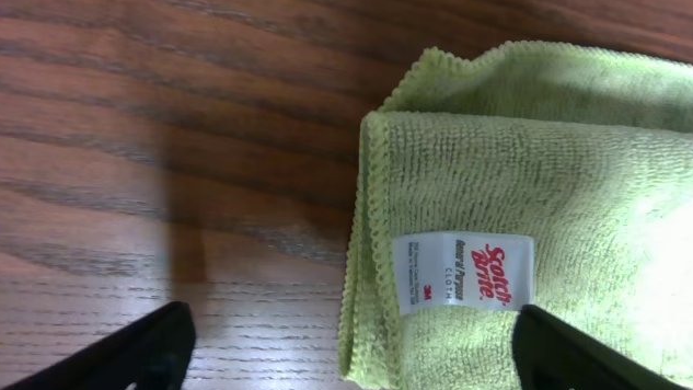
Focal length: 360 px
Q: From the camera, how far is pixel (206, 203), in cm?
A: Pixel (206, 203) sits about 10.6 centimeters away.
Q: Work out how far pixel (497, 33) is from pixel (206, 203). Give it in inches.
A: It's about 4.2 inches.
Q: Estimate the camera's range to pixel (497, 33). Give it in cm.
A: The camera is 11.3 centimeters from pixel (497, 33).
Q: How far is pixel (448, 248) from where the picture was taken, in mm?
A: Its depth is about 98 millimeters.
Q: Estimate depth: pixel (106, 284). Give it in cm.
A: Maybe 10.5 centimeters.
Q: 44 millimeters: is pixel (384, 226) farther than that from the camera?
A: yes
